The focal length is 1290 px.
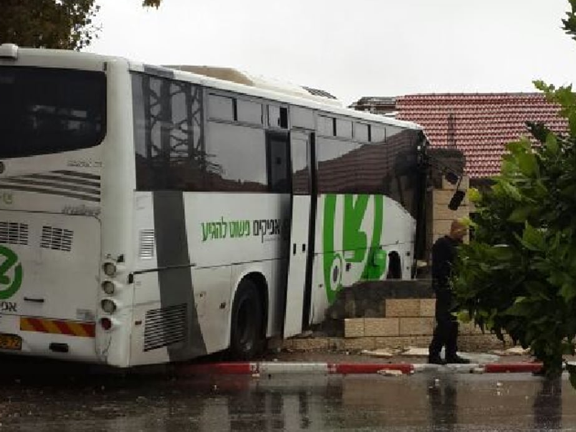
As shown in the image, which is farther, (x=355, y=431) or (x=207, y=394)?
(x=207, y=394)

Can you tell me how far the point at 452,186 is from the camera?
2311 cm

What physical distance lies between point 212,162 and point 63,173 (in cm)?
212

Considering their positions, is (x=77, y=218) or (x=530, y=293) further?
(x=77, y=218)

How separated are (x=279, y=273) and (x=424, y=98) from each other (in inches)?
755

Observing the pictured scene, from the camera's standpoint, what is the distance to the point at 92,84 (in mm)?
12416

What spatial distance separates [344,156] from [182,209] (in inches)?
200

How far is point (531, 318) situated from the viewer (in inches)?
143

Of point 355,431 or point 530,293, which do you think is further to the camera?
point 355,431

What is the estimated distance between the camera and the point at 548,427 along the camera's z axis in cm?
1143

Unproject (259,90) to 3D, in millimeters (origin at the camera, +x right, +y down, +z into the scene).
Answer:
(-336, -1505, 15433)

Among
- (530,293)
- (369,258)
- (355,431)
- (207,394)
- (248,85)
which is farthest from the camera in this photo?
(369,258)

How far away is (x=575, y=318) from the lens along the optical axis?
3529 mm

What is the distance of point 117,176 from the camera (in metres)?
12.3

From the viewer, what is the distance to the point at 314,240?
1689 cm

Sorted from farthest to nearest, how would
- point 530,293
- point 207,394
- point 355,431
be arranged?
point 207,394, point 355,431, point 530,293

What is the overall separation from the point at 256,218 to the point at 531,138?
11.4 m

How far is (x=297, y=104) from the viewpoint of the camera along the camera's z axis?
16477 mm

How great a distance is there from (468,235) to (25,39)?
17565 millimetres

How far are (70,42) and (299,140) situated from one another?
8588 millimetres

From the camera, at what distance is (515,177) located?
3.85 m

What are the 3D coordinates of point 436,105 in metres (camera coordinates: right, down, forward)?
(3.96, -2.94, 34.46)

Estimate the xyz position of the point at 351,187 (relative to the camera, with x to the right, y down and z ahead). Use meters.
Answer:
(0.91, -0.40, 18.39)
